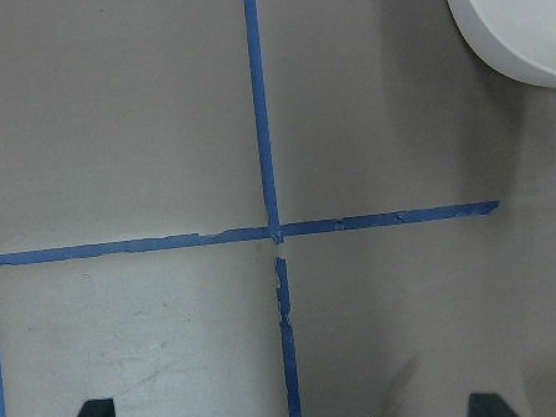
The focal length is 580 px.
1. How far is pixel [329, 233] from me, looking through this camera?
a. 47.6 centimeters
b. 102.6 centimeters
a
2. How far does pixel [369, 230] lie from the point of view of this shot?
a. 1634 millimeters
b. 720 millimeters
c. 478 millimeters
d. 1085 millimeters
c
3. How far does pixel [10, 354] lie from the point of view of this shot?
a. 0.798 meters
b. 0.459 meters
b
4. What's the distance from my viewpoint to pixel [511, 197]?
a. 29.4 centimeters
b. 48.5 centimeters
b
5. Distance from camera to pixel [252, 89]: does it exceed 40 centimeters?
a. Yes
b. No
a
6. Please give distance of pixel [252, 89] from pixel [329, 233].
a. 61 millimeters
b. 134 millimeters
b
